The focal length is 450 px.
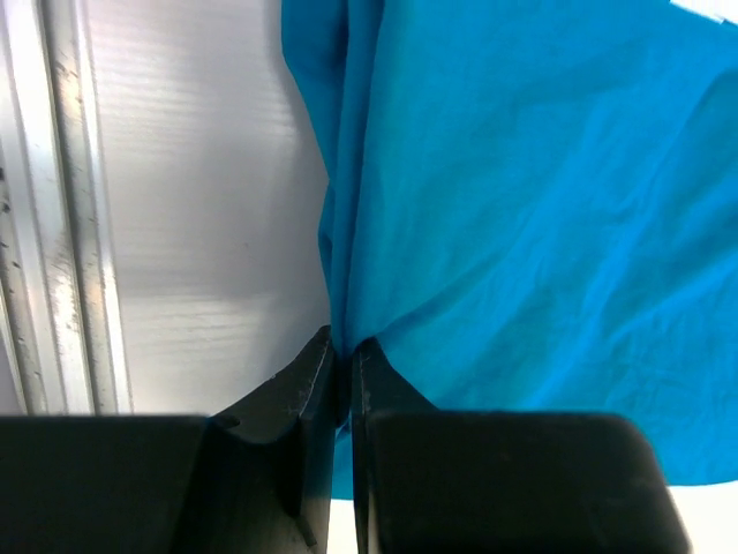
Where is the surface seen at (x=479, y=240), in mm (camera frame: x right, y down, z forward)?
(45, -17, 174)

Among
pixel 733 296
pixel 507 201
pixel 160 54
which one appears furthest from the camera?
pixel 733 296

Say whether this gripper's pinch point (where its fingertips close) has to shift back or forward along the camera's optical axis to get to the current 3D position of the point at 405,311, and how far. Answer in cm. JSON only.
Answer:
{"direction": "forward", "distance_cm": 2.2}

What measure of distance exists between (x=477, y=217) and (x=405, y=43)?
67 millimetres

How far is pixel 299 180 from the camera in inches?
6.18

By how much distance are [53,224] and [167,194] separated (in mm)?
39

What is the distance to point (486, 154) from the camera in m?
0.166

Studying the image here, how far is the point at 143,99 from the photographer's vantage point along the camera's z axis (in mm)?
136

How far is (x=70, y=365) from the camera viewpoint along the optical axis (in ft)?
0.547

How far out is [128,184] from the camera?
5.70 inches

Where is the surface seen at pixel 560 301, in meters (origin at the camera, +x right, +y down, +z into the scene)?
(0.087, 0.008, 0.199)

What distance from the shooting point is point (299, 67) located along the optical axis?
137 mm

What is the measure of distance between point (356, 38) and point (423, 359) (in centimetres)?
11.8

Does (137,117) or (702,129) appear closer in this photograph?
(137,117)

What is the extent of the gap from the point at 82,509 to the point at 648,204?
23.0 centimetres

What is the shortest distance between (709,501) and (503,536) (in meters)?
0.381

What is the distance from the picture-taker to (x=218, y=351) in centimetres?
17.5

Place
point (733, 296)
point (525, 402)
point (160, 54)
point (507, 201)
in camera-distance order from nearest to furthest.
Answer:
1. point (160, 54)
2. point (507, 201)
3. point (525, 402)
4. point (733, 296)

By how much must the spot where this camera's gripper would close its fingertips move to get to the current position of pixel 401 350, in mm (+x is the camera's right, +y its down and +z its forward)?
(20, 9, 28)

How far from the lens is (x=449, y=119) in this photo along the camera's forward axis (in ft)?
0.519

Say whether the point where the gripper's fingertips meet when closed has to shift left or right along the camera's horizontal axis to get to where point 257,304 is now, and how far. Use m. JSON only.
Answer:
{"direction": "left", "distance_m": 0.035}

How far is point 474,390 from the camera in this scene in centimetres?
19.7

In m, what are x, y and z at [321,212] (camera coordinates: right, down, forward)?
(-0.016, -0.026, 0.164)

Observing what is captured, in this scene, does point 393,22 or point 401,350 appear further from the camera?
point 401,350

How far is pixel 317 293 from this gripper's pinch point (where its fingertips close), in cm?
3.2

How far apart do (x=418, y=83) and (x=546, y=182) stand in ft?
0.219

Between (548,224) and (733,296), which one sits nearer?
(548,224)
